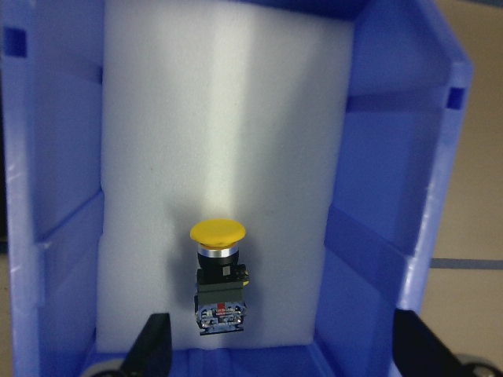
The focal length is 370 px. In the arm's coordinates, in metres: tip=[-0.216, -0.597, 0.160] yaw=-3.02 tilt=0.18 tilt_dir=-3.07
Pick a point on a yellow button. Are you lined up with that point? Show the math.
Yellow button: at (221, 233)
Where the gripper would land: (239, 243)
Error right in the image ≈ -0.016 m
Error up in the image ≈ 0.016 m
Image right, in the arm's axes = (cos(yaw), sin(yaw)) = (cos(-3.02), sin(-3.02)) = (-0.993, -0.121)
Image up, in the arm's axes = (-sin(yaw), cos(yaw)) = (0.121, -0.993)
Move = error right * image right + error up * image up = -0.016 * (-0.993, -0.121) + 0.016 * (0.121, -0.993) = (0.018, -0.014) m
Target = tip + move = (-0.216, -0.597) + (0.018, -0.014) = (-0.198, -0.611) m
Distance to move = sqrt(0.018^2 + (-0.014)^2) = 0.023 m
Lined up (within 0.02 m)? 0.023 >= 0.02, so no
